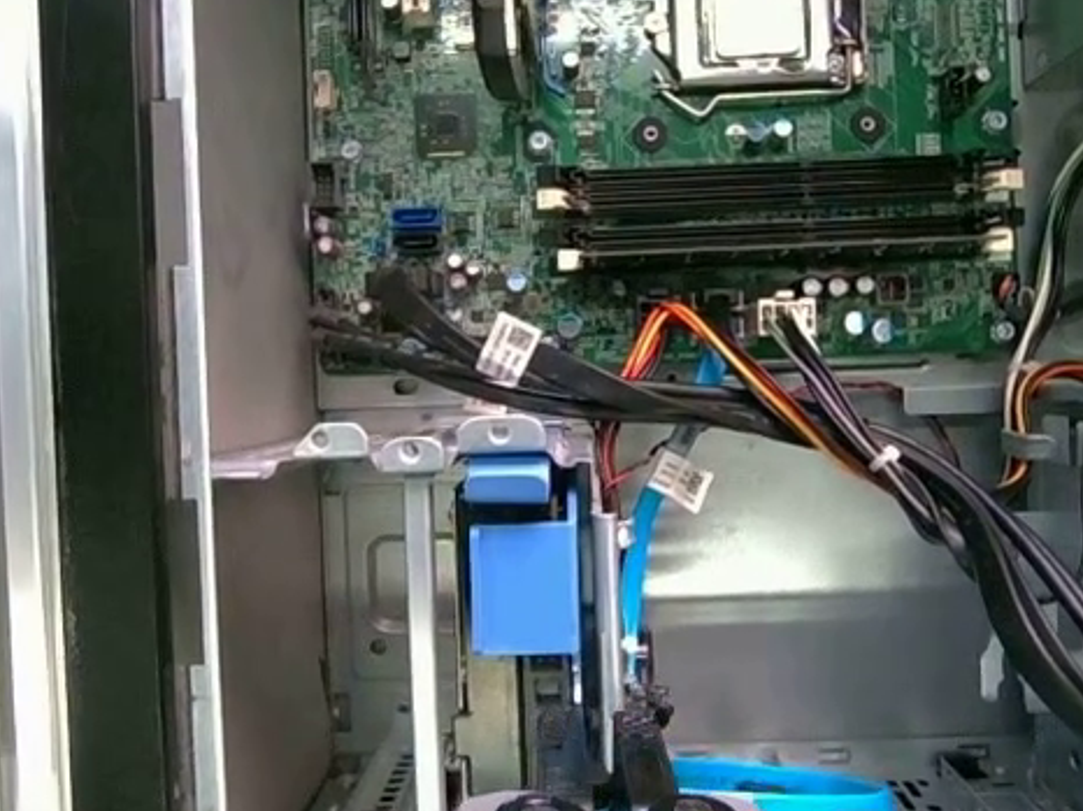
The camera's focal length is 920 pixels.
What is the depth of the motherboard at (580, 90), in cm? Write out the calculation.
Real size ≈ 24.1 cm
Opposite edges: (312, 90), (1009, 90)
Size in pixels = 1009 − 312 = 697 px
Distance = focal length × real size / size in pixels = 920 × 24.1 / 697 = 31.8 cm
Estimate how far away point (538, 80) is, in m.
0.31
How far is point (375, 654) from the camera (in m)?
0.34
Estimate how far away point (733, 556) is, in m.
0.34
